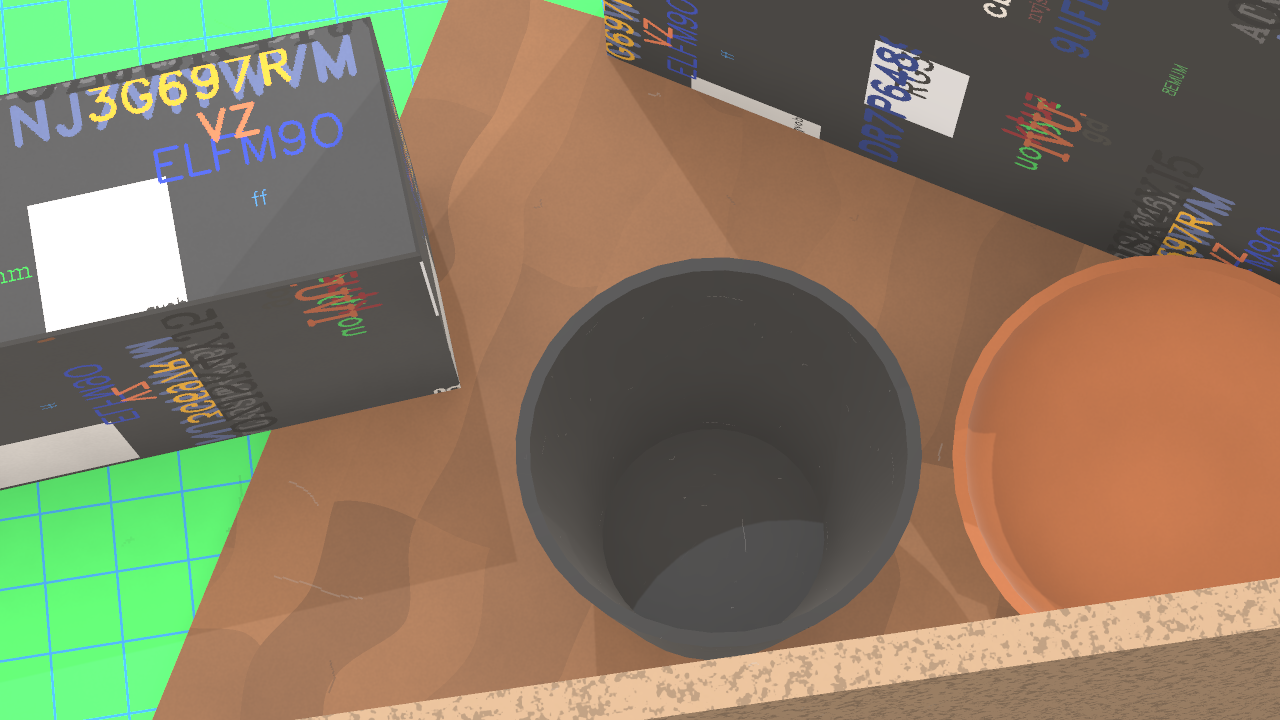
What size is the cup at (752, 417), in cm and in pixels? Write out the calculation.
True span ≈ 8.5 cm
Edge pixels: (578, 592), (858, 312)
Span in the image = √((858 - 578)² + (592 - 312)²) = 396 px
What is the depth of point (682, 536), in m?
0.537
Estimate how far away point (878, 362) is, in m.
0.472
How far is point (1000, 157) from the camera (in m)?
0.539
